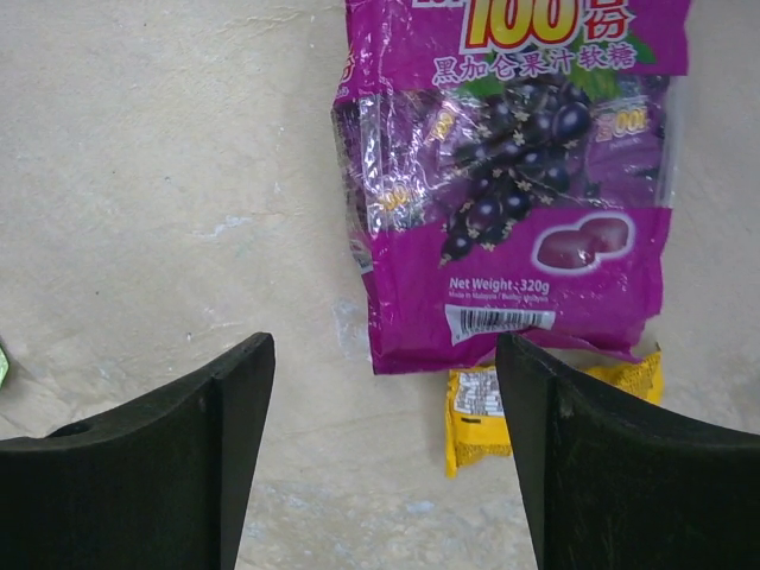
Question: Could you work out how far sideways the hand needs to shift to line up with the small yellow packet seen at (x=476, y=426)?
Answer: With respect to the gripper tips, the lateral displacement of the small yellow packet seen at (x=476, y=426) is 4.6 centimeters to the right.

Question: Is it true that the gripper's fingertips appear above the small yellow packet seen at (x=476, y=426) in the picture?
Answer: Yes.

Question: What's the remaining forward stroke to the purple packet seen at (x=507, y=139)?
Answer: Ignoring sideways offset, the purple packet seen at (x=507, y=139) is ahead of the fingertips along the gripper's pointing direction by 6.8 centimeters.

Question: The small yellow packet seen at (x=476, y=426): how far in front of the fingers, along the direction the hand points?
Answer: Moving straight along its axis, the tool tip reaches the level of the small yellow packet seen at (x=476, y=426) after 1.2 centimeters.

